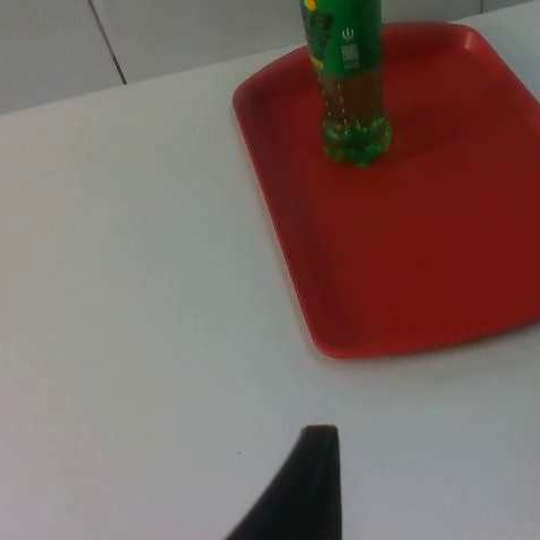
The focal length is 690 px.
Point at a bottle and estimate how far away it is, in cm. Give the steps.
Location: (342, 27)
Opposite edges: (318, 83), (381, 78)
Span in pixels = √((381 - 318)² + (83 - 78)²) = 63 px
True span ≈ 4.9 cm
Depth = focal length · true span / span in pixels = 690 · 4.9 / 63 = 53.7 cm
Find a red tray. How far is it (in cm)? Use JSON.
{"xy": [484, 227], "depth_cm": 53.9}
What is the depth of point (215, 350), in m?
0.49
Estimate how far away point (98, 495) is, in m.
0.43
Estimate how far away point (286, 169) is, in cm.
60.5
